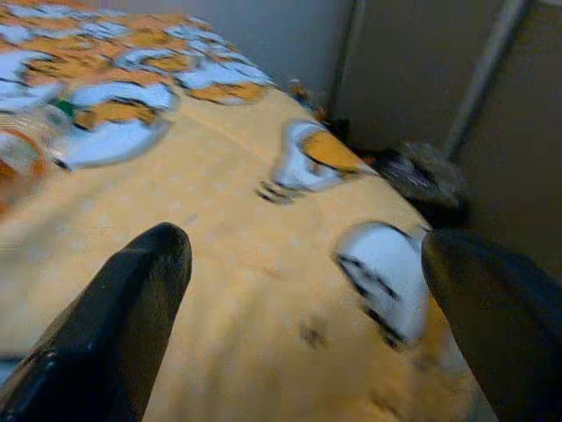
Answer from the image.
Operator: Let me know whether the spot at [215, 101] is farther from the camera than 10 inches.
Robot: yes
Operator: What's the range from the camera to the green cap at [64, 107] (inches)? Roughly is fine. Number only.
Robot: 15
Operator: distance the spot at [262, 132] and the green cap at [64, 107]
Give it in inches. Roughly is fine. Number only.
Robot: 9
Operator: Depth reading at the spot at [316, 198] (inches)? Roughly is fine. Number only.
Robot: 15
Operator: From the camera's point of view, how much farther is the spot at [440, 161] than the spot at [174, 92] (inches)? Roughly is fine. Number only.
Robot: 20
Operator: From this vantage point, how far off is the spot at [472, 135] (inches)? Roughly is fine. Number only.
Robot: 39
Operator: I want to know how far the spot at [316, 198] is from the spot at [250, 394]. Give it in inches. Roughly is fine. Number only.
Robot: 8
